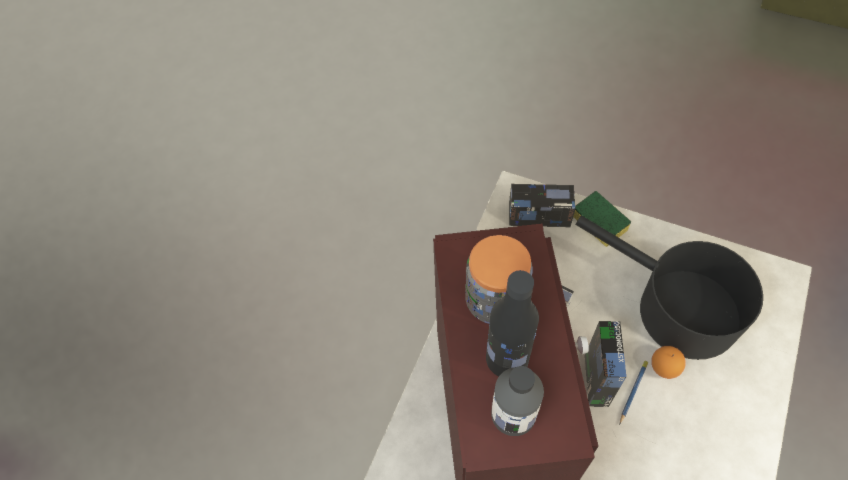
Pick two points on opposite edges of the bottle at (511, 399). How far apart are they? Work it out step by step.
Real size ≈ 5.8 cm
Endpoints: (493, 397), (540, 404)
Size in pixels = √((540 - 493)² + (404 - 397)²) = 48 px
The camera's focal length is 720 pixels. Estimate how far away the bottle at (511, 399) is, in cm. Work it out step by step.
Distance from the camera = focal length · real size / size in pixels = 720 · 5.8 / 48 = 87.0 cm
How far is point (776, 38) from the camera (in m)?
2.79
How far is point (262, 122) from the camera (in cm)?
265.5
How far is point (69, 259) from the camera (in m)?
2.38
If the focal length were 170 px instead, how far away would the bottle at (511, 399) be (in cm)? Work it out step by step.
Distance from the camera = focal length · real size / size in pixels = 170 · 5.8 / 48 = 20.5 cm
